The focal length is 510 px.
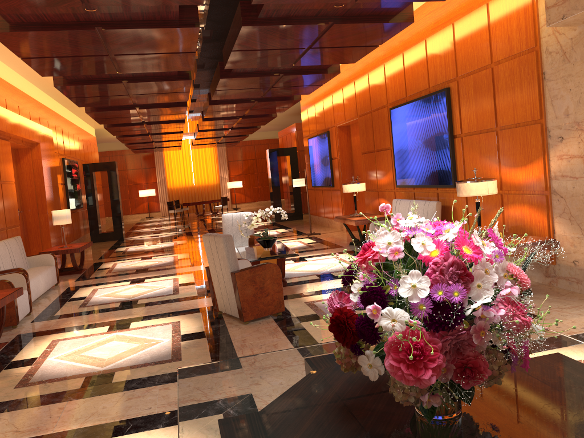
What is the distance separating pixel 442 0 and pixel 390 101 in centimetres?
376

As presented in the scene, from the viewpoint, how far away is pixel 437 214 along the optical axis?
754 centimetres

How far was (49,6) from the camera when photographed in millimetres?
4673

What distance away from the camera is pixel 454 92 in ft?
23.7

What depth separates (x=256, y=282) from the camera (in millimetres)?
5356

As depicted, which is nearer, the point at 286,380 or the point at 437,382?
the point at 437,382

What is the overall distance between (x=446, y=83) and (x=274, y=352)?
6184 millimetres

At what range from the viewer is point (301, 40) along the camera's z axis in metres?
6.64

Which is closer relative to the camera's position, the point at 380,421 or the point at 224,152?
the point at 380,421

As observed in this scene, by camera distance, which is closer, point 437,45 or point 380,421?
point 380,421

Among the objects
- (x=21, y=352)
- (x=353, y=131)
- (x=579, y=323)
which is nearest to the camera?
(x=579, y=323)

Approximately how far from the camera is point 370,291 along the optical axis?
1354 mm

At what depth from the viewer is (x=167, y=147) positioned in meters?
22.4

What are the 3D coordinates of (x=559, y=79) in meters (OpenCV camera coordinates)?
(2.82, -1.26, 5.33)

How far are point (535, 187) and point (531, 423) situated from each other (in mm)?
4876

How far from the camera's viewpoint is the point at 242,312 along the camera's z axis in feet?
17.3

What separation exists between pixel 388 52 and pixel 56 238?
8323 mm

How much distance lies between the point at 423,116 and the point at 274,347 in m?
4.95

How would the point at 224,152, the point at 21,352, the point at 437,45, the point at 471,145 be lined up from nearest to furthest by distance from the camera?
the point at 21,352 < the point at 471,145 < the point at 437,45 < the point at 224,152

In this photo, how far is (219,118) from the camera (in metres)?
14.4

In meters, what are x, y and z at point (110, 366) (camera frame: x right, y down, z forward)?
(-1.59, 1.47, 4.43)

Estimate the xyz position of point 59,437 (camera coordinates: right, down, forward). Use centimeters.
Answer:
(-148, 152, 321)

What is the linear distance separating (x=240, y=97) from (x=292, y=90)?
1148mm
